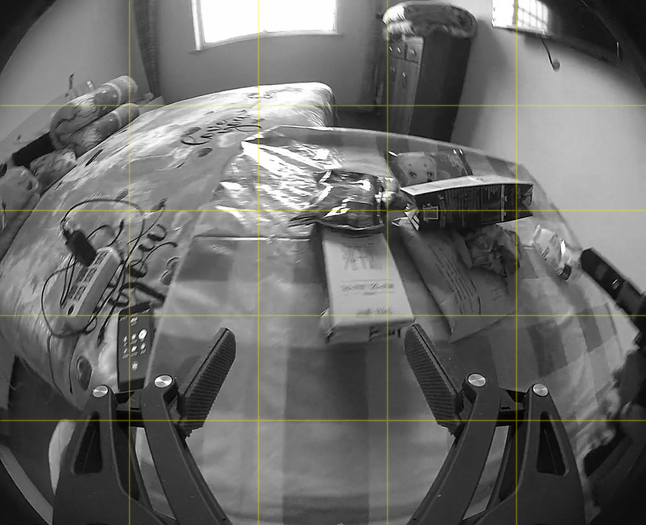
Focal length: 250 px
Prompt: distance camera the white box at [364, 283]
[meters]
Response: 0.168 m.

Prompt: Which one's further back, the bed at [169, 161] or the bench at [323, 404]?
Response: The bed.

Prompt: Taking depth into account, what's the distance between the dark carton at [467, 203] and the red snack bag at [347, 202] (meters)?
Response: 0.106 m.

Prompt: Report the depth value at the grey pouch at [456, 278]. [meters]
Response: 0.181 m.

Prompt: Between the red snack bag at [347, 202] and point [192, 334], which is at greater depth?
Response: The red snack bag at [347, 202].

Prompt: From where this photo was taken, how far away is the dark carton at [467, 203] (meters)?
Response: 0.178 m.

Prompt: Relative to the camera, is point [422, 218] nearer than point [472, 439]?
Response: Nope.

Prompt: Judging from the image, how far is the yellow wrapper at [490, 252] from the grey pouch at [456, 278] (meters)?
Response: 0.040 m.

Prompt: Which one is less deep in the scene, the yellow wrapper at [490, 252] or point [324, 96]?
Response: The yellow wrapper at [490, 252].

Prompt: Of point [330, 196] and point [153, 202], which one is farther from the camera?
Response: Point [153, 202].

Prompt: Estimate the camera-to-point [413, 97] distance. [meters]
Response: 1.179 m.

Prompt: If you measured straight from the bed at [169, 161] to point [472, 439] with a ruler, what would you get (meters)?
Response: 0.795 m.

